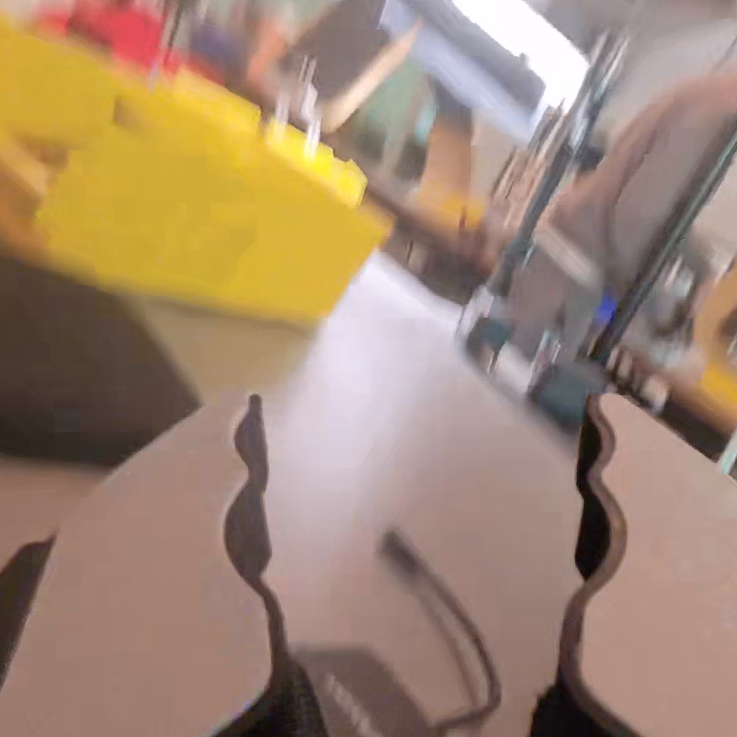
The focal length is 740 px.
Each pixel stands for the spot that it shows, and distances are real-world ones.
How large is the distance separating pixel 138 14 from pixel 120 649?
1.87 meters

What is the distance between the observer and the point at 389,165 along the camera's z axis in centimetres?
509.2

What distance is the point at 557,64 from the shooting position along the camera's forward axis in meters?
0.96

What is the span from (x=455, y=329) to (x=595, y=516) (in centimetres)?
89.6

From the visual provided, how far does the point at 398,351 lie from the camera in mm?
734

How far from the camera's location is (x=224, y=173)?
504 mm

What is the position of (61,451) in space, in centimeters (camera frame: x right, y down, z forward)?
(-11.8, 3.4, 29.9)

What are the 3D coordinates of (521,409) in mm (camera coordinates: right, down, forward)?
(168, 46, 777)

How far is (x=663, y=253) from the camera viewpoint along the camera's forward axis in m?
1.78

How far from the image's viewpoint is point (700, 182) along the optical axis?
68.11 inches

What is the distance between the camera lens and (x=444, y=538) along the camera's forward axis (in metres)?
0.41

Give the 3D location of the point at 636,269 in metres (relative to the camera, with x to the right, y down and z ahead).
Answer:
(0.707, -0.248, 1.905)

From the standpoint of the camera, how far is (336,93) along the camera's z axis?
51.34 inches

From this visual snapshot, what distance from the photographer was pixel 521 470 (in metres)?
0.58
